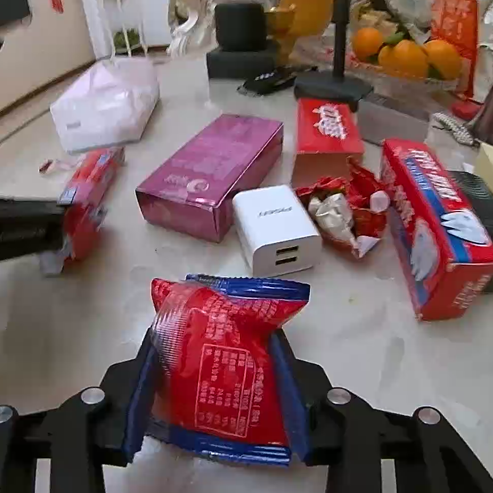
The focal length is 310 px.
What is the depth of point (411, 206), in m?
0.144
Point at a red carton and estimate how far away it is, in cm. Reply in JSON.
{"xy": [447, 254], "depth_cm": 10.8}
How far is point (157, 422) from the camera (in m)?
0.105
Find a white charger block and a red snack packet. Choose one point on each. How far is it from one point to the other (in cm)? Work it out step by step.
White charger block: at (280, 240), depth ~ 14.8 cm
Red snack packet: at (217, 390), depth ~ 10.0 cm
Offset in the image plane ~ 6.1 cm
Depth offset = 14.8 - 10.0 = 4.8 cm
Total distance = sqrt(offset in the image plane**2 + depth offset**2) = sqrt(6.1**2 + 4.8**2) = 7.8 cm
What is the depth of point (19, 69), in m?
2.119
